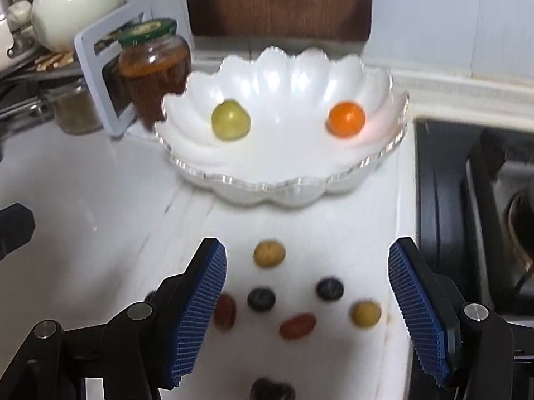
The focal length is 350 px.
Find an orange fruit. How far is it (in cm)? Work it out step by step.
Pixel: (346, 118)
Edge pixels: (327, 119), (365, 119)
Span in the image = 365 - 327 = 38 px
Physical span ≈ 4.4 cm
Distance from the camera = focal length × physical span / span in the image = 350 × 4.4 / 38 = 40.5 cm
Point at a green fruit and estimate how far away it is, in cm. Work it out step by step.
Pixel: (229, 118)
Edge pixels: (225, 100), (235, 139)
Span in the image = √((235 - 225)² + (139 - 100)²) = 40 px
Physical span ≈ 4.9 cm
Distance from the camera = focal length × physical span / span in the image = 350 × 4.9 / 40 = 42.9 cm
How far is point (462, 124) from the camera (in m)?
0.438
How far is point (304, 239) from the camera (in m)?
0.312
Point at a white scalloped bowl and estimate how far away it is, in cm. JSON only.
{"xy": [288, 161], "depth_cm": 39.1}
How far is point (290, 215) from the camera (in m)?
0.336
